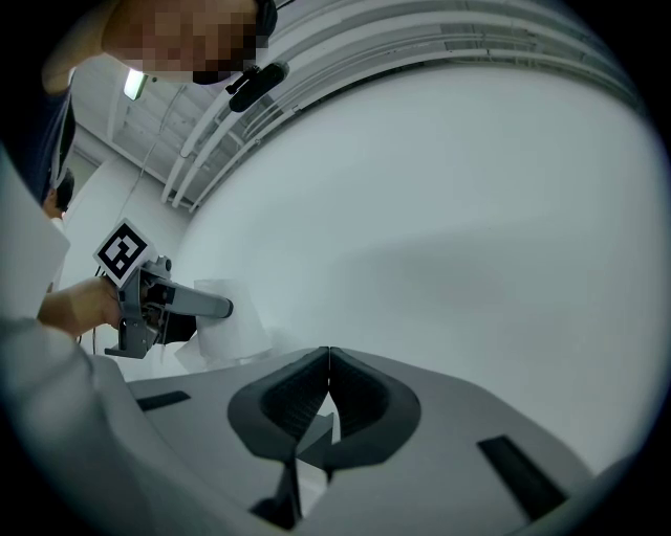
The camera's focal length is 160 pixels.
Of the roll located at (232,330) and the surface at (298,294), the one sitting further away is the surface at (298,294).
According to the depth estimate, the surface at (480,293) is 13.1 centimeters from the camera.
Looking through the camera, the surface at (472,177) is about 17.9 centimeters away.
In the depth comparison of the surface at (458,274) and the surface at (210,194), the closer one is the surface at (458,274).
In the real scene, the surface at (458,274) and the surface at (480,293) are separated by 3.1 centimeters, point to point.
